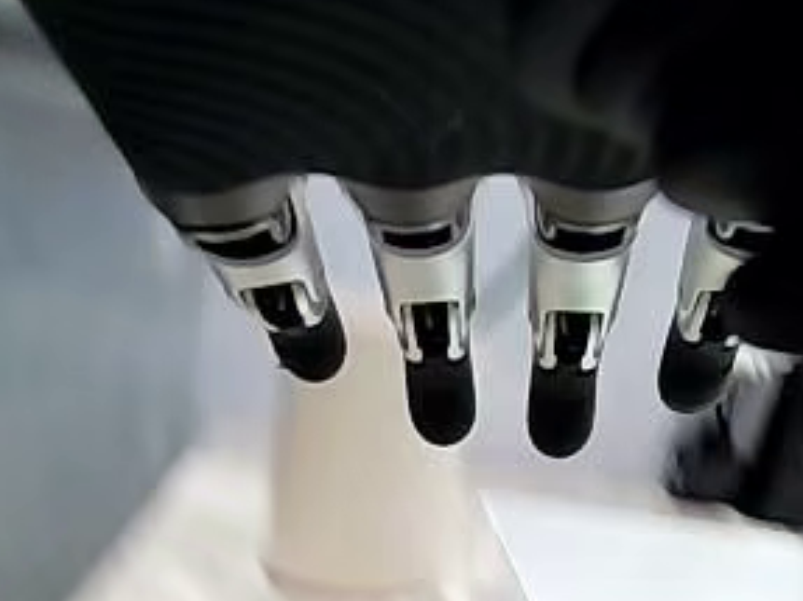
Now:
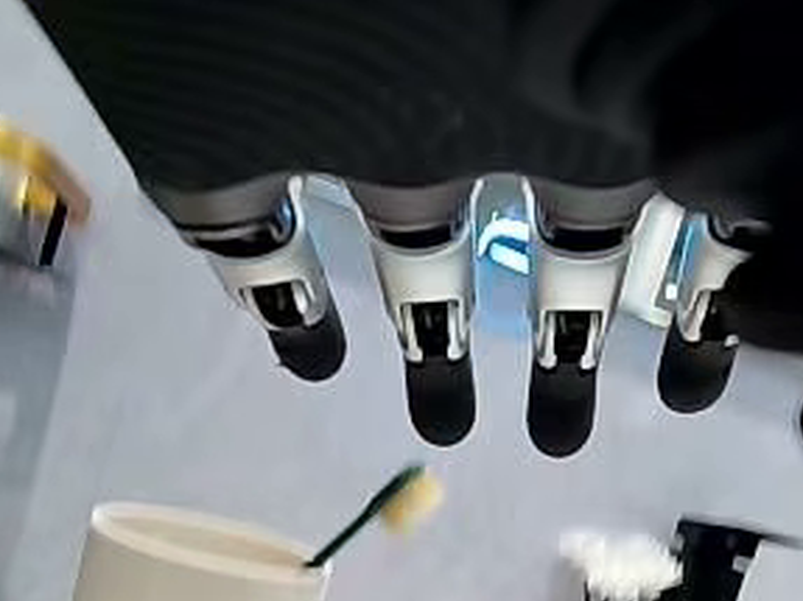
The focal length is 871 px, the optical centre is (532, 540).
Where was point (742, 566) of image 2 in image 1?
out of view
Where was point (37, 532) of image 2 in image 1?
[210, 345]
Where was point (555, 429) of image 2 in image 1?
on the gripper
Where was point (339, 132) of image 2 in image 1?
on the gripper
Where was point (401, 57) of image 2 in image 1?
on the gripper
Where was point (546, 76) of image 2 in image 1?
on the gripper
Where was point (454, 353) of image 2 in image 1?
on the gripper
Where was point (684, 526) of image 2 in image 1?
out of view
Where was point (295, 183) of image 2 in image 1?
on the gripper
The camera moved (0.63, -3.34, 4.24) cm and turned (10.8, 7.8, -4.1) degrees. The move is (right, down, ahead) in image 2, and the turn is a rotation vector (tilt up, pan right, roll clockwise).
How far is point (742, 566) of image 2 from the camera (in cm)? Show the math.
Same point in image 1: out of view, so can't triangulate
Depth by eye ≈ 59.0 cm
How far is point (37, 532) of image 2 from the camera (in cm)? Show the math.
Same point in image 1: (210, 345)
Lens distortion: small
Corrected for the turn = (210, 345) rotated by (-10.8, -7.8, 4.1) degrees = (88, 478)
Disparity in y = 478 − 532 = -54 px
Pixels from centre = 478 − 540 = -62 px
Depth = (focal length × move down − pixels from centre × move ahead) ÷ disparity = (871 × (-3.34) − (-62) × 4.24) ÷ (-54) = (-2909.14 − (-262.88)) ÷ (-54) = -2646.26 ÷ (-54) = 49.0 cm
